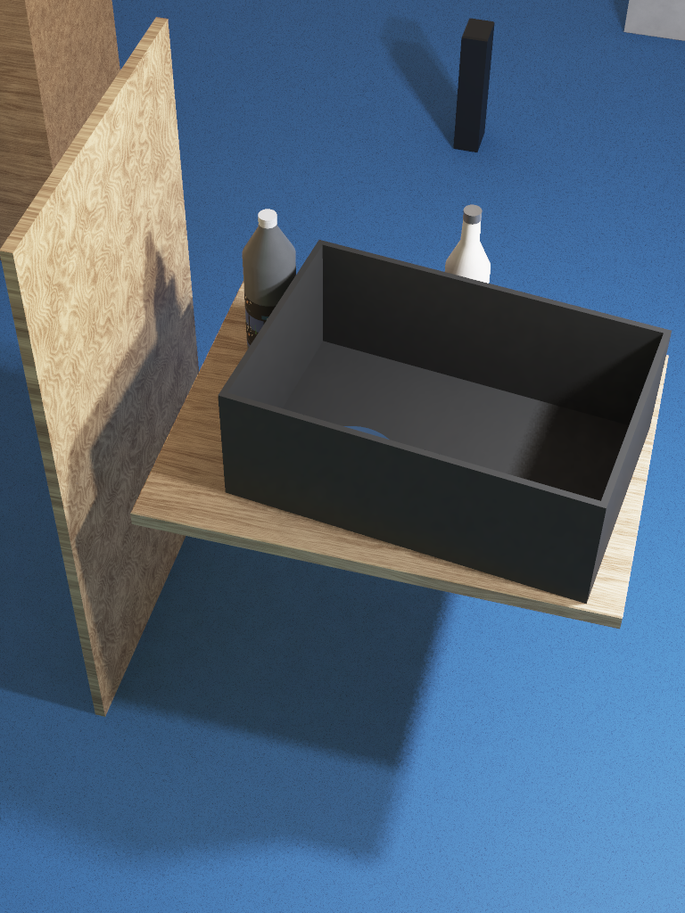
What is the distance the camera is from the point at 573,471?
2430 mm

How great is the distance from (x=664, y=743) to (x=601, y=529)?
2.757ft

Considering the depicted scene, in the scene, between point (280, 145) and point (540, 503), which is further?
point (280, 145)

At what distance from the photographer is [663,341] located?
232.3cm

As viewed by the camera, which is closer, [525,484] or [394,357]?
[525,484]

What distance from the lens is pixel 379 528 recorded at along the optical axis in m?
2.311

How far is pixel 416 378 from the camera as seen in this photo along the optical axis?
257.6cm

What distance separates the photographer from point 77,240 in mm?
2220

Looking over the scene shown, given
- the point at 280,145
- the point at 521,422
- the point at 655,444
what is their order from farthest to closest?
the point at 280,145 → the point at 655,444 → the point at 521,422

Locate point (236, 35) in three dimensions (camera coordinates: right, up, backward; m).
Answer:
(-0.318, 1.266, -4.473)

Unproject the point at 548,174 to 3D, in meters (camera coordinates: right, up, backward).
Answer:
(0.554, 0.760, -4.009)

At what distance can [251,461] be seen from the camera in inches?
91.19

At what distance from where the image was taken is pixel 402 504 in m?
2.249

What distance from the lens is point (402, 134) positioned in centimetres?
413.1

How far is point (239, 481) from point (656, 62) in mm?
2591

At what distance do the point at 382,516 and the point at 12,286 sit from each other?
65.5 cm

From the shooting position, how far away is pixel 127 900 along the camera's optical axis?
2.577 meters

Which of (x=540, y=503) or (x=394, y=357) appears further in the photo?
(x=394, y=357)

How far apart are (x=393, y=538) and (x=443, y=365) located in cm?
39.3

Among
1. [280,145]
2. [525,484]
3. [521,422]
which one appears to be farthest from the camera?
[280,145]

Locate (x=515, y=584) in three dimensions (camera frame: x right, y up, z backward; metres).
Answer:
(0.265, -0.195, -2.273)

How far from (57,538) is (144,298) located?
2.493 feet

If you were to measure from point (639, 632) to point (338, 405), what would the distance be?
2.843 ft
